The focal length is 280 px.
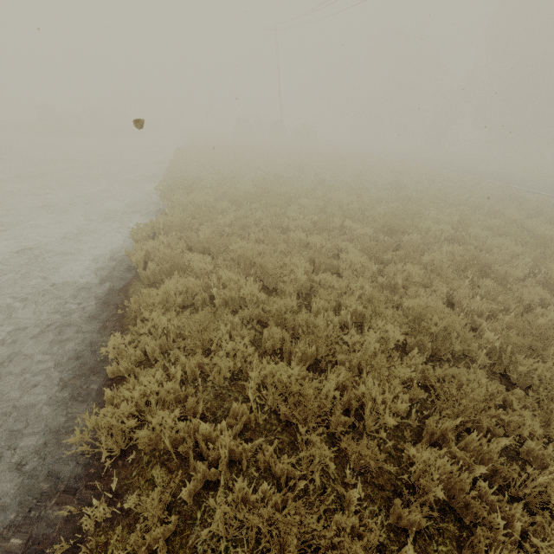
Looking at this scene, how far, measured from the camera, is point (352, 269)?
20.0 ft

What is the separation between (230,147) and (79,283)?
22177 millimetres

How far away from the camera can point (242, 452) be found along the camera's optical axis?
2.66 m

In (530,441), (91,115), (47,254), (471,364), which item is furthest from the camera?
(91,115)

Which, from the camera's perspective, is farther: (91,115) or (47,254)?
(91,115)

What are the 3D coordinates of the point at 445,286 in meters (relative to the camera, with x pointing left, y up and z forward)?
(-3.21, -0.19, 5.28)

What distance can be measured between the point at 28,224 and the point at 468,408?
11.0 meters

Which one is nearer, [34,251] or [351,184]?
[34,251]

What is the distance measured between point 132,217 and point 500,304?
32.7 ft

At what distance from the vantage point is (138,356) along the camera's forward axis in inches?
147

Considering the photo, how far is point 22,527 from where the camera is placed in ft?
7.50

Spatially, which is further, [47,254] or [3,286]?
[47,254]

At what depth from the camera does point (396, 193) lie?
1162 centimetres

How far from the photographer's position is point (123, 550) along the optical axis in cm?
213

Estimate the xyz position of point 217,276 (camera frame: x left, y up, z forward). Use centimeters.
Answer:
(113, 1, 527)

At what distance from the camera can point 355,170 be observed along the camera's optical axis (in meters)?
17.9

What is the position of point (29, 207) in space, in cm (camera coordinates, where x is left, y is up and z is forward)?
(836, 236, 938)

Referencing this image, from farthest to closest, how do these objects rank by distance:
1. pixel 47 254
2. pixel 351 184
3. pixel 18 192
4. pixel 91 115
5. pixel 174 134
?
pixel 174 134, pixel 91 115, pixel 351 184, pixel 18 192, pixel 47 254

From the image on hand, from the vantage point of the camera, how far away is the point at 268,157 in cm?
2044
